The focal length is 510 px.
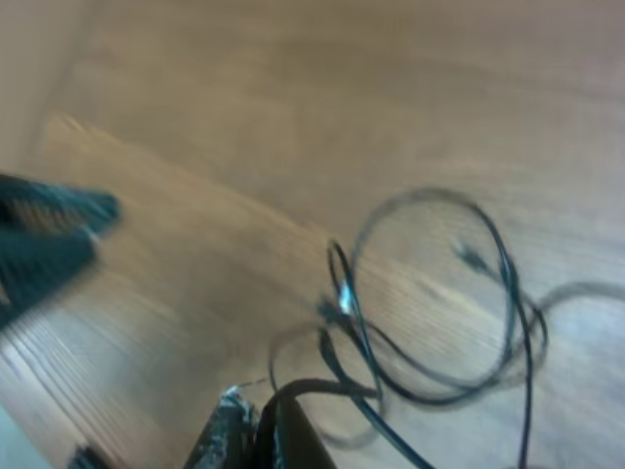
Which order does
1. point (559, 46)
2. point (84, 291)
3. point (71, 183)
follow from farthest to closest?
point (71, 183)
point (84, 291)
point (559, 46)

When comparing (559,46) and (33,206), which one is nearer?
(33,206)

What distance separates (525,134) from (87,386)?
590 mm

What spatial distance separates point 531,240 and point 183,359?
15.39 inches

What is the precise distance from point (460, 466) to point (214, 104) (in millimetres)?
496

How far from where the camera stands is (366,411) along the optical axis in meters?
0.483

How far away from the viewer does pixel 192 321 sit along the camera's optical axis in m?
0.594

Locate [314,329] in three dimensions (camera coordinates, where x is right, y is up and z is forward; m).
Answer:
(0.001, -0.097, 0.525)

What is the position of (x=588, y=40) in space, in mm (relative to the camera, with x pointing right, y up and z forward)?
(246, 175, 477)

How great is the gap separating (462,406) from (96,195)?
34.9 centimetres

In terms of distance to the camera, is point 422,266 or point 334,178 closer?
point 422,266

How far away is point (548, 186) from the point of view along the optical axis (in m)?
0.461

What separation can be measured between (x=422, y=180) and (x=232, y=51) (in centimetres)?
32.7

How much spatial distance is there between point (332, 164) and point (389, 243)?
0.367ft

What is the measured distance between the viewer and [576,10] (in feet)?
1.600

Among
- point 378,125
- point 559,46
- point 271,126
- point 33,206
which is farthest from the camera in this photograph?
point 271,126

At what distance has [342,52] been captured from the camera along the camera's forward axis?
592 millimetres

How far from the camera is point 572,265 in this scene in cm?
43.9

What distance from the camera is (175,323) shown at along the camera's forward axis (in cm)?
60.6

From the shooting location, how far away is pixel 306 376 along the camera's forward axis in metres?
0.517

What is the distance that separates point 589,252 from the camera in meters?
0.436

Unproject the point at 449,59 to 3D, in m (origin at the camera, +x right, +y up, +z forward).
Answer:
(0.138, 0.179, 0.532)

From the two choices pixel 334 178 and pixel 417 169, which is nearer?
pixel 417 169
